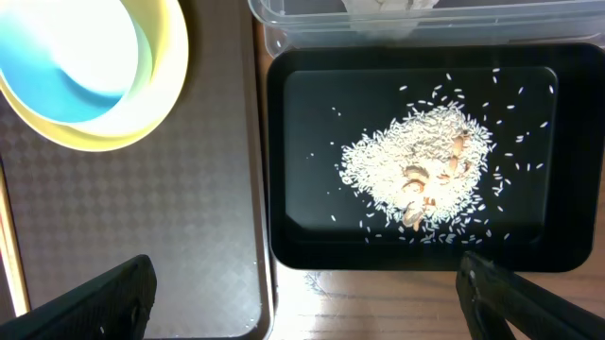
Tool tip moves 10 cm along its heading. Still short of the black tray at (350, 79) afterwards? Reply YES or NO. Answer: YES
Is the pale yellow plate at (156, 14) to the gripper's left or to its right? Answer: left
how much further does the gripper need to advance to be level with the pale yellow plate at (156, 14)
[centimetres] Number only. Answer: 23.9
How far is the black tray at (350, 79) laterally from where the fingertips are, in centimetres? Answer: 4.5 to the right
